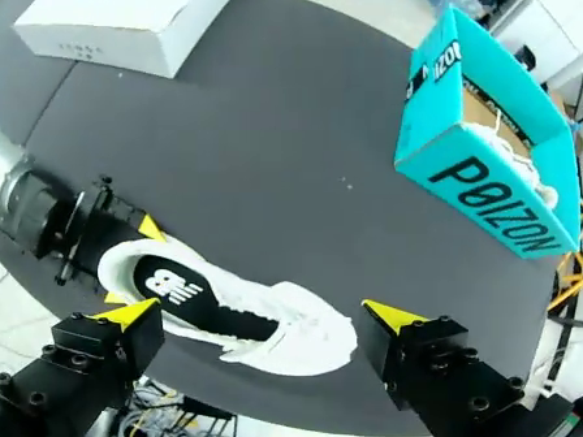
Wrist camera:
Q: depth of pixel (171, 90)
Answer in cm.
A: About 35.1cm.
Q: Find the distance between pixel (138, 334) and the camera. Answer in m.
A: About 0.081m.
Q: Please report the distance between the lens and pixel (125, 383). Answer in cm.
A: About 6.6cm.
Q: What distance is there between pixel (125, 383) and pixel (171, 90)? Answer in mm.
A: About 396mm.
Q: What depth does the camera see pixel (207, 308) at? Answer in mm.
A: About 292mm.
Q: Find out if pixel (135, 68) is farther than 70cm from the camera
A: No.
